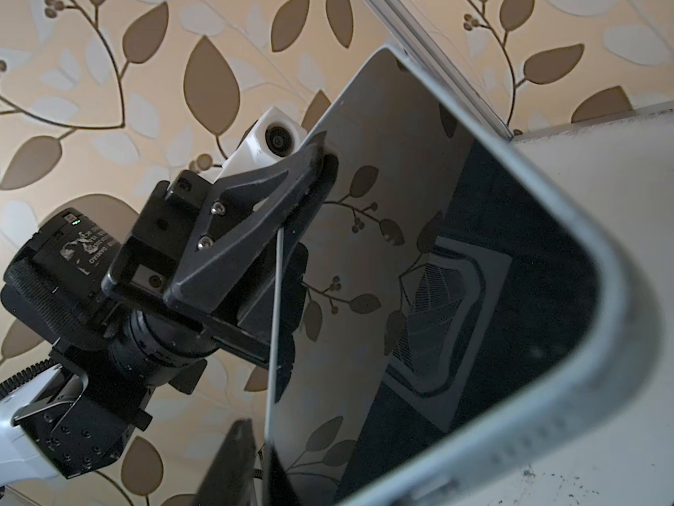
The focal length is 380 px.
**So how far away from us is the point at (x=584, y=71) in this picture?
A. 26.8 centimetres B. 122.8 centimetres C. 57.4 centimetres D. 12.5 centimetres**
C

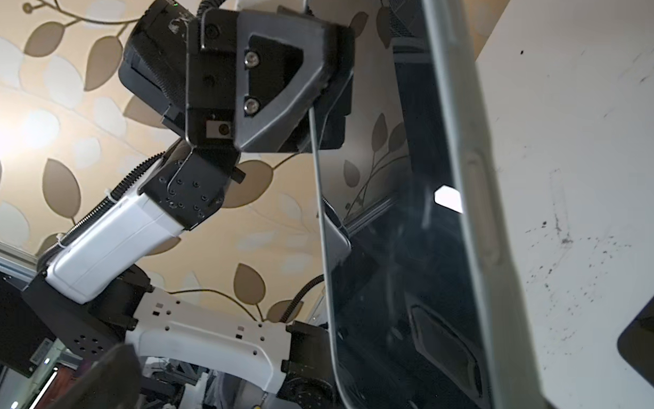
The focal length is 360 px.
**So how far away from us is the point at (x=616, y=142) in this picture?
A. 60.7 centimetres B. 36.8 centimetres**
B

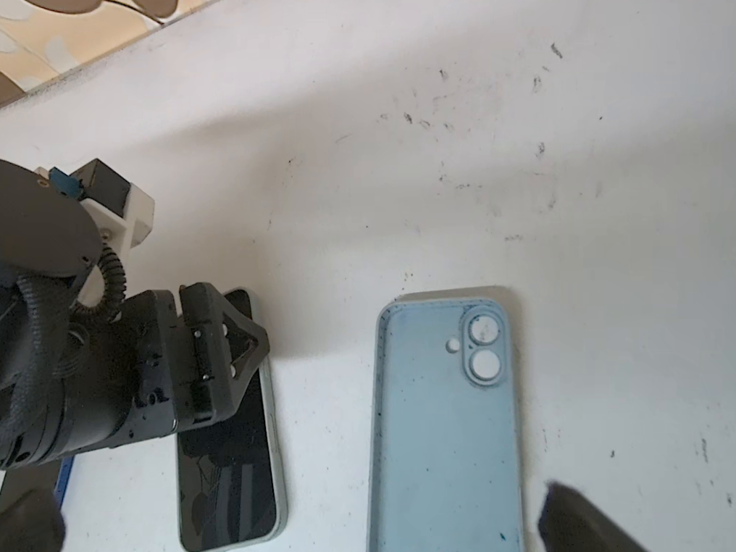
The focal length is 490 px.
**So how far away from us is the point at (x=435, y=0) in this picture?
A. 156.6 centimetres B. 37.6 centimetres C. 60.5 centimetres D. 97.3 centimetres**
B

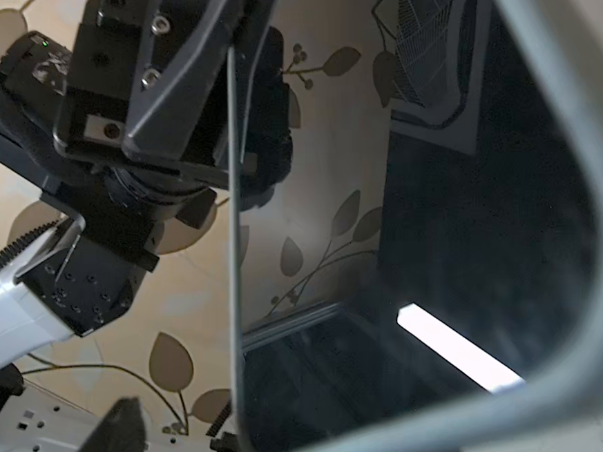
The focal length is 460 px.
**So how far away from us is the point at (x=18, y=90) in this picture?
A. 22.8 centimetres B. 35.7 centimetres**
A

